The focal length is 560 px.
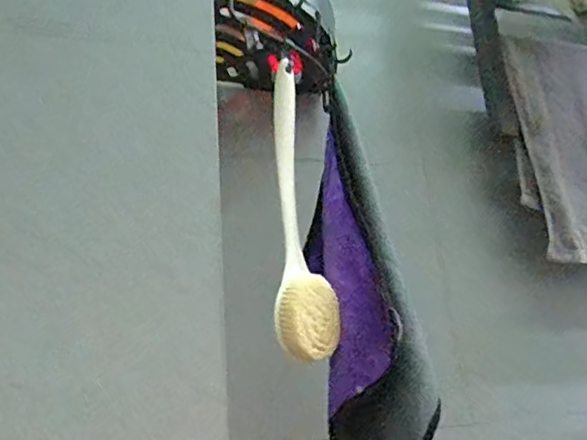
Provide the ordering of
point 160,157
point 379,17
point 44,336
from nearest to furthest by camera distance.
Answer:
point 44,336
point 160,157
point 379,17

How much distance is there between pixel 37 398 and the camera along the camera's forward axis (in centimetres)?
43.7

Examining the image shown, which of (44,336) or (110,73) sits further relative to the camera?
(110,73)

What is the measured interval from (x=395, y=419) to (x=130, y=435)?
0.816 feet

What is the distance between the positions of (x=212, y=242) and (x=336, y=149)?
20.1 cm

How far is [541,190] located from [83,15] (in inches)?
27.15

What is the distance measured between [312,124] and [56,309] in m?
0.516

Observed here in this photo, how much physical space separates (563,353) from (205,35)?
27.26 inches

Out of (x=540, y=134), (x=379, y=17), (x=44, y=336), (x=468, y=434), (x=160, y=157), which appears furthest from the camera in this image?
(x=379, y=17)

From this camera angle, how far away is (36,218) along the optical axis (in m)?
0.477

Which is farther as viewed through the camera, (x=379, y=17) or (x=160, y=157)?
(x=379, y=17)

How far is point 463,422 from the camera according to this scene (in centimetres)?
80.1

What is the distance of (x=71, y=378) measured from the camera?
1.476ft

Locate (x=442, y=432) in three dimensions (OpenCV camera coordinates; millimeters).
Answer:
(209, 300, 787)

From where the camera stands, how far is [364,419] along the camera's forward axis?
553 millimetres

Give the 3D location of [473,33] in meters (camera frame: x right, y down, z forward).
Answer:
(0.313, -0.324, 0.972)

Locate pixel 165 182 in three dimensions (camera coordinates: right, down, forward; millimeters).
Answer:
(-119, -35, 520)

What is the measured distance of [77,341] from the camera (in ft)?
1.505

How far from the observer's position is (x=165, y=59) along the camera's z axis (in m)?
0.565

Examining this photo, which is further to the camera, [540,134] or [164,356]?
[540,134]

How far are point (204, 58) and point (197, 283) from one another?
0.238 meters

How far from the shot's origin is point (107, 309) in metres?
0.472

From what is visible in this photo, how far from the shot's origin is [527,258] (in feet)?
3.023
